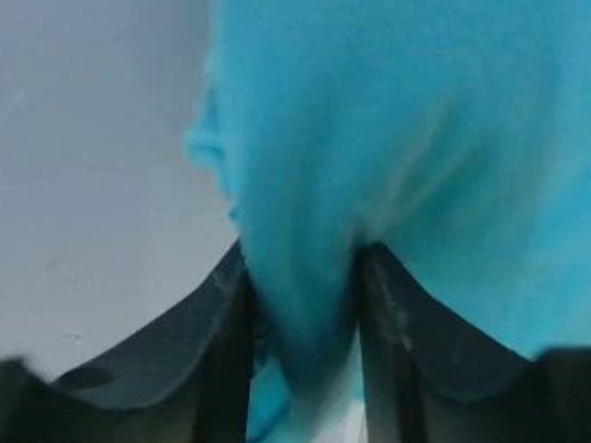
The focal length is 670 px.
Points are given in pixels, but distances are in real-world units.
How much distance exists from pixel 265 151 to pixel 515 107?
0.07 metres

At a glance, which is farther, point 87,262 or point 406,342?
point 87,262

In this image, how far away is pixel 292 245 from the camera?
132mm

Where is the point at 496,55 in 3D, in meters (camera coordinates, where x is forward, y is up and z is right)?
(0.160, 0.041, 0.050)

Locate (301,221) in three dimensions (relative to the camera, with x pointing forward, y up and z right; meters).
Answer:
(0.133, 0.000, 0.001)

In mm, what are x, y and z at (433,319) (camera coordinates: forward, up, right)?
(96, -14, 20)

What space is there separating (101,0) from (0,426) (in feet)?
0.66

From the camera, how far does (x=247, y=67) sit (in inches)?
5.47

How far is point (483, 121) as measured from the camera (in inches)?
6.29

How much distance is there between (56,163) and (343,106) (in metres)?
0.12

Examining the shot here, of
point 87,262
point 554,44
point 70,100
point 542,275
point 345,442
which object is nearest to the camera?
point 554,44

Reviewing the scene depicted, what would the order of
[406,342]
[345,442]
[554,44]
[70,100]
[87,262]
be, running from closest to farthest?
[406,342] < [554,44] < [70,100] < [87,262] < [345,442]

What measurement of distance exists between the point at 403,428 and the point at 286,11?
0.10m

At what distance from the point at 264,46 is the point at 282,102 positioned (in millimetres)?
14

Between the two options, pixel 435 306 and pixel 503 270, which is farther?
pixel 503 270

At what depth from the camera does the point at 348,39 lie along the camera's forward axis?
5.77 inches

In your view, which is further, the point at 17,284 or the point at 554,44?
the point at 17,284

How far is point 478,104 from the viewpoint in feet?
0.52

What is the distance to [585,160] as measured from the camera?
17.9cm

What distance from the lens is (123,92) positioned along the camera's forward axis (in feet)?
0.76

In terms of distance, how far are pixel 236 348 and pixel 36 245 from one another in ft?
0.48

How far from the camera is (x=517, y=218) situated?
17.6 cm

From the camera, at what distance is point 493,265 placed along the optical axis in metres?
0.18
